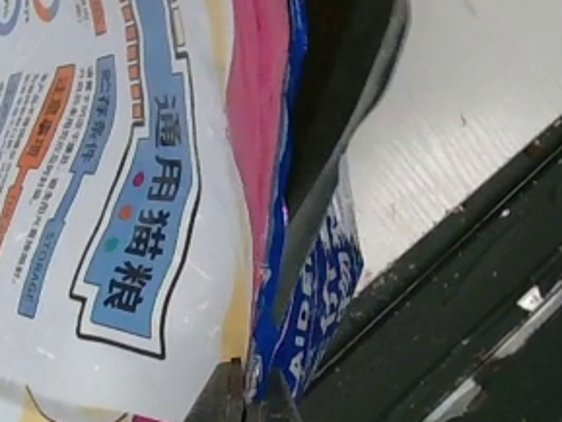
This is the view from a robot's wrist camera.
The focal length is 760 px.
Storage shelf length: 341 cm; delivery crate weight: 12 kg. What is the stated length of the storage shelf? The stated length of the storage shelf is 341 cm.
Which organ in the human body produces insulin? The pancreas.
Could you tell me how far apart the spot at (520, 63) and the bag @ (76, 144) really are in centimeters? No need to be exact. Reply in plain English. That's roughly 32cm.
Find the distance between the bag @ (76, 144) and the camera. (in centimeters) No need to be exact. Reply in plain English. I'd say 22cm.
Find the distance between the spot at (384, 362) and the camera. (in centimeters) No need to be exact. Reply in plain English. Its depth is about 45cm.
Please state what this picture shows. The picture shows a close view of colourful plastic packaging with Chinese text beside a pale surface, with dark gripper tips at the bottom edge.
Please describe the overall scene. A white package with blue and orange printed labels fills the left side of the view, next to pink, blue and dark materials near the centre. A pale, shiny surface lies at the upper right, bordered by a dark area at the lower right. Dark gripper tips are visible at the bottom edge.
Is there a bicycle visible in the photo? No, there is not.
How far does the camera sit from the spot at (269, 197) in centimeters? No need to be exact. Reply in plain English. 14cm.
